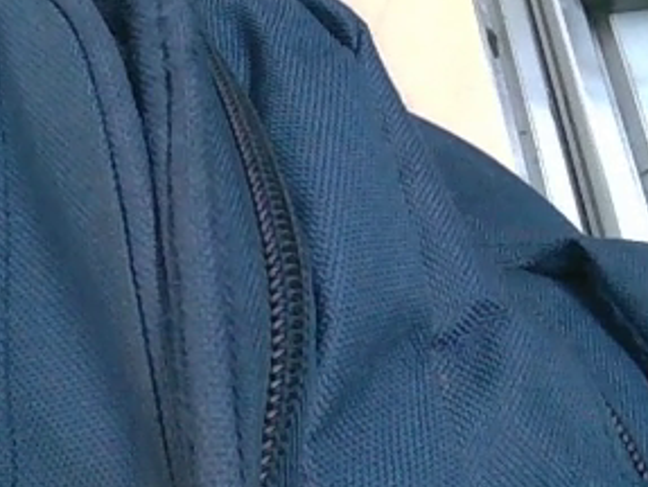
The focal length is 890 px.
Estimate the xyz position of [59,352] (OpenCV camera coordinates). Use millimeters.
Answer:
(-35, 15, 114)

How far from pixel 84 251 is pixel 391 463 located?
1.85 inches

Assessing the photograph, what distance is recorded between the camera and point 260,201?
0.11 m

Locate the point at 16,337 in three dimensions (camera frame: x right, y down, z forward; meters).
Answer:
(-0.042, 0.013, 0.116)

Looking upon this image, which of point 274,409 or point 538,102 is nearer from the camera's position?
point 274,409

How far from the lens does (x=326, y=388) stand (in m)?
0.11

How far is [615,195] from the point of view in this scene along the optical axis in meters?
0.31

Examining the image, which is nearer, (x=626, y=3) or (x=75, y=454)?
(x=75, y=454)

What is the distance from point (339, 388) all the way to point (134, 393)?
0.081ft

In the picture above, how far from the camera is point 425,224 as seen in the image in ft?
0.43

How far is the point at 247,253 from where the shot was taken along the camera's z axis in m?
0.10

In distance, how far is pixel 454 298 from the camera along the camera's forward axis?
13.3 centimetres

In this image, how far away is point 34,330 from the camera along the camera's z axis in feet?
0.38

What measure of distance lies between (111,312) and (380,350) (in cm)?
3.5

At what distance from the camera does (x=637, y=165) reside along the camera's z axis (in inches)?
12.40

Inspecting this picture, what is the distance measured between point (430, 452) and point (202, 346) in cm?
3.9

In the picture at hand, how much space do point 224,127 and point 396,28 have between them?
0.794ft

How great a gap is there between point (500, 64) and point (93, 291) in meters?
0.25

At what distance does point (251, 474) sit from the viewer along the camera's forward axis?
0.09 meters

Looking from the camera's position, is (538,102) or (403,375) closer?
(403,375)

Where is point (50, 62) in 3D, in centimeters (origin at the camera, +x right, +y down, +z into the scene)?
(-3.8, -2.5, 11.9)
